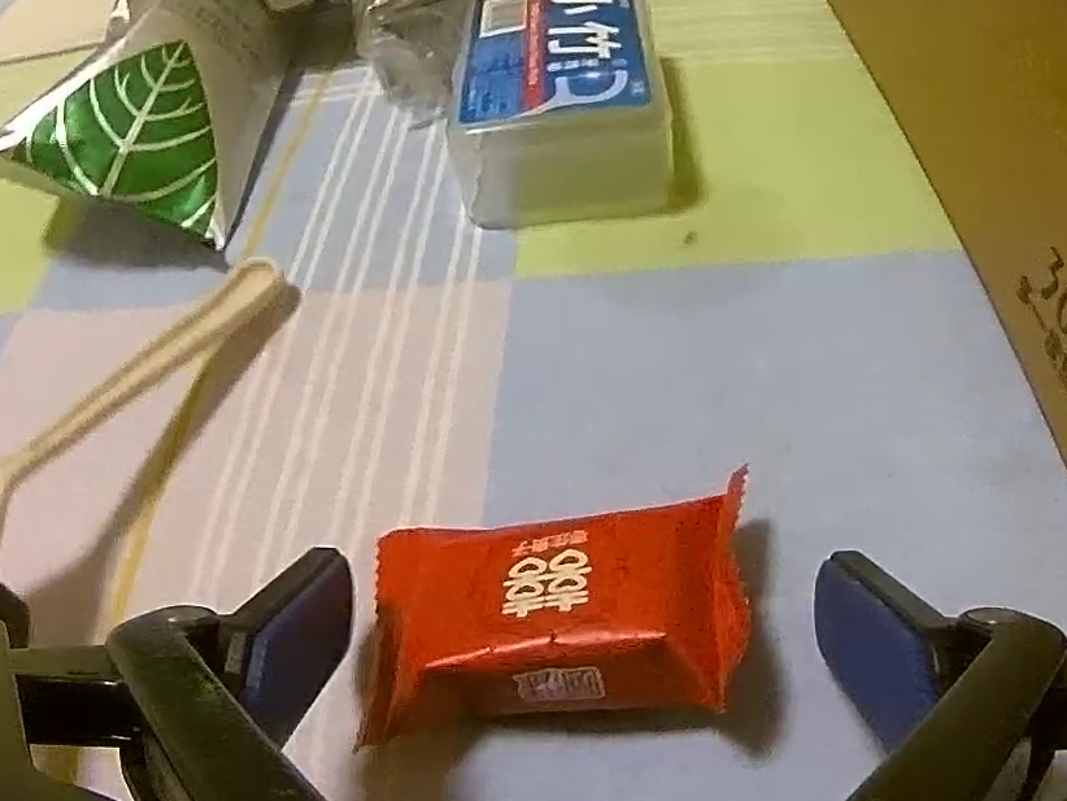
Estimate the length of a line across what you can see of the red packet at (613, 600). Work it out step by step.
Physical size ≈ 5.4 cm
Endpoints: (379, 621), (741, 589)
Apparent size = √((741 − 379)² + (621 − 589)²) = 363 px
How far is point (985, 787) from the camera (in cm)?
6.5
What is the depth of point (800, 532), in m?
0.178
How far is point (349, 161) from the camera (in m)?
0.283
